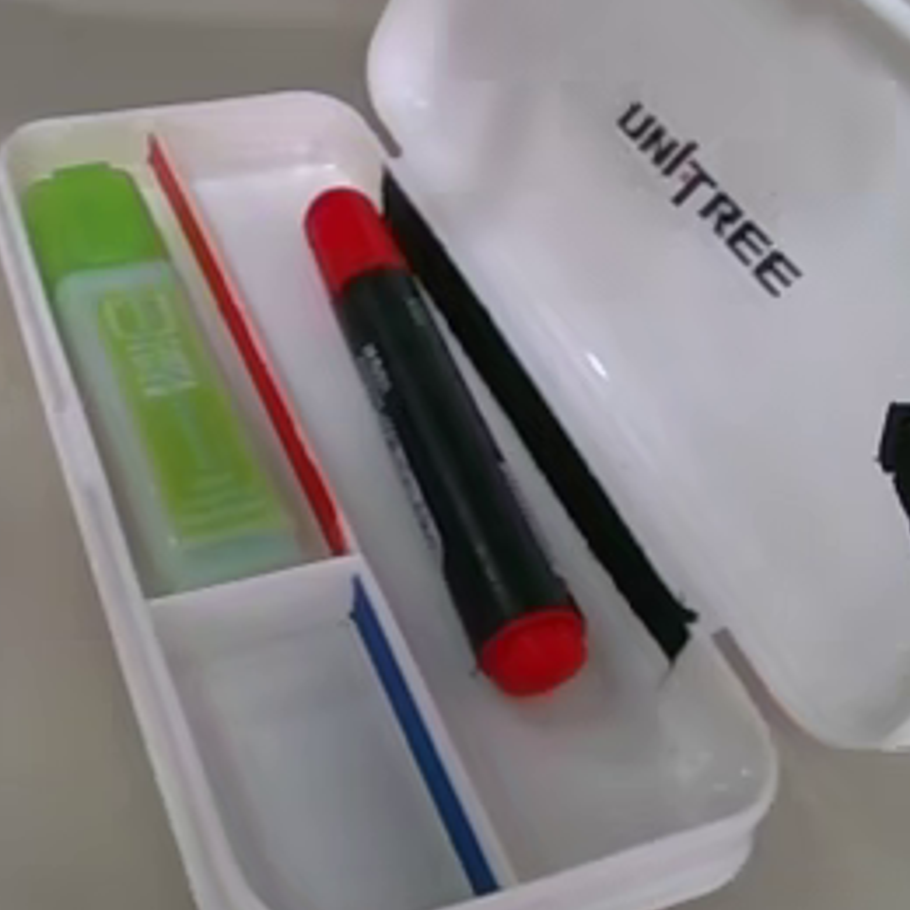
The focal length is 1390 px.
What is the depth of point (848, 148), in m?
0.208
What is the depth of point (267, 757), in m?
0.216
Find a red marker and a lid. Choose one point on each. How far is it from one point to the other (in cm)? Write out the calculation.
Red marker: pixel (519, 614), depth ≈ 22.0 cm
Lid: pixel (743, 211), depth ≈ 22.9 cm
Gap in the image plane ≈ 7.6 cm
Depth gap = 22.9 - 22.0 = 0.9 cm
Straight-line distance = √(gap in the image plane² + depth gap²) = √(7.6² + 0.9²) = 7.7 cm
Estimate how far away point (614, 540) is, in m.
0.241
